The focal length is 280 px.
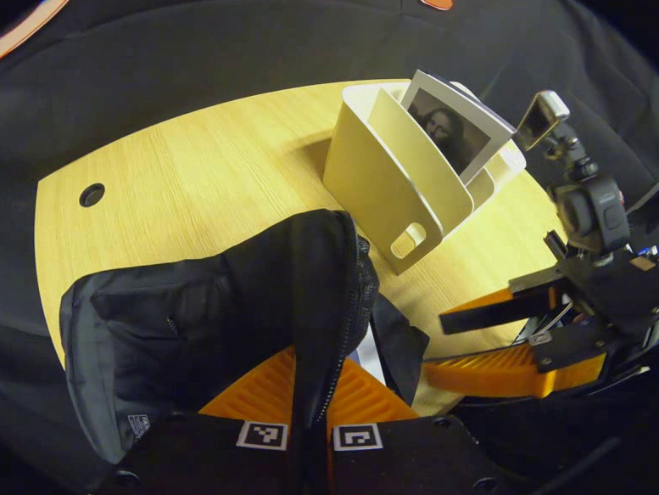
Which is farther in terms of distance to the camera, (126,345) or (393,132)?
(393,132)

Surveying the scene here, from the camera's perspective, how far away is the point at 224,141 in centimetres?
47.1

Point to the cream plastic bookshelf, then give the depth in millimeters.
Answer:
(394, 180), 318 millimeters

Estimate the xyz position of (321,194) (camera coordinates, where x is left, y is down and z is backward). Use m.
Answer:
(0.014, -0.105, -0.461)

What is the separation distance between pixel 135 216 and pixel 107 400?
32.7 centimetres

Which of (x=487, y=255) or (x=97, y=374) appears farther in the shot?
(x=487, y=255)

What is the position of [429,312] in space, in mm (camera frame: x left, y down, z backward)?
(-163, 118, -408)

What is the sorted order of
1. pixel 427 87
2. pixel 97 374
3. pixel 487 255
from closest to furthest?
pixel 97 374 → pixel 427 87 → pixel 487 255

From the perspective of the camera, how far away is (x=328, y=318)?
0.118 metres

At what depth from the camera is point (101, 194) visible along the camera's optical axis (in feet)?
1.190

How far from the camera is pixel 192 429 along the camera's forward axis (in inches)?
2.30

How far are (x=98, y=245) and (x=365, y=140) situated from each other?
0.449 metres

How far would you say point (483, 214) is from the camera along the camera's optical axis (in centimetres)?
54.6

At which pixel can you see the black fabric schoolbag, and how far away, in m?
(208, 316), 0.273 m

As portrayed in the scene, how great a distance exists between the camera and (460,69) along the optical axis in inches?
27.93

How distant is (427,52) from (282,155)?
2.044 feet

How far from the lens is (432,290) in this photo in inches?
16.79

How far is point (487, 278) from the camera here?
1.532 ft

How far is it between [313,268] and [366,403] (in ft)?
0.250
